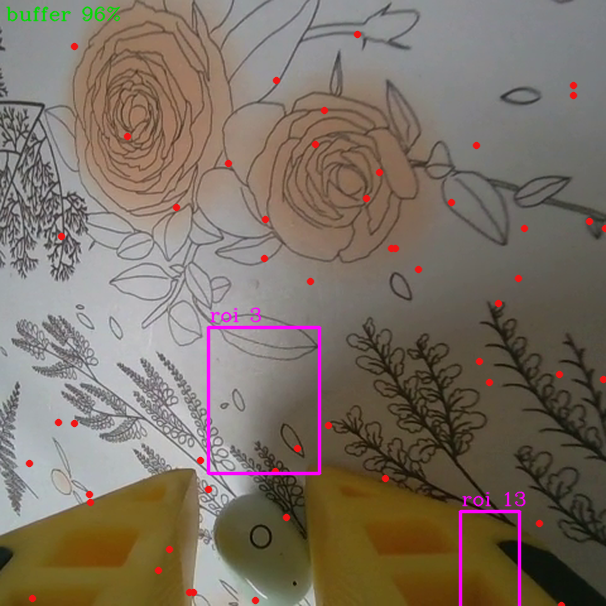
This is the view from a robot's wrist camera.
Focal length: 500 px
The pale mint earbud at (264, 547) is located 0.5 inches from the end effector's fingertips.
